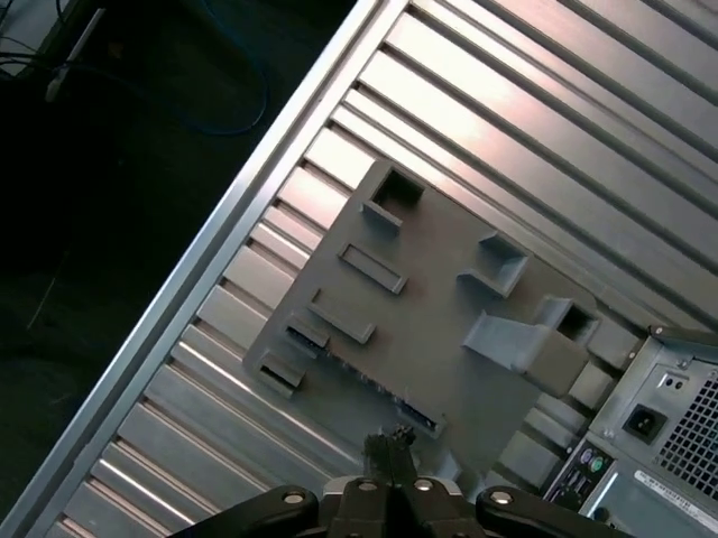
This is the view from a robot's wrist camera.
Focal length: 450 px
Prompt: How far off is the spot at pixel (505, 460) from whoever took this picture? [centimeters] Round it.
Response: 37 cm from the camera.

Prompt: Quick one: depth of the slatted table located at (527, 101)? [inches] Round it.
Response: Approximately 15 in.

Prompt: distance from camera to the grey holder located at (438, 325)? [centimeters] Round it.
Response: It's 36 cm away.

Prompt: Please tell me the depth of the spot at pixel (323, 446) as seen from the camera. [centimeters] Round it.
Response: Close to 36 cm.

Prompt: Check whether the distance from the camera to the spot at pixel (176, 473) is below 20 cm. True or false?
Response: false

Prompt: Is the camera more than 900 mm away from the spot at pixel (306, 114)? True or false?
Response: false

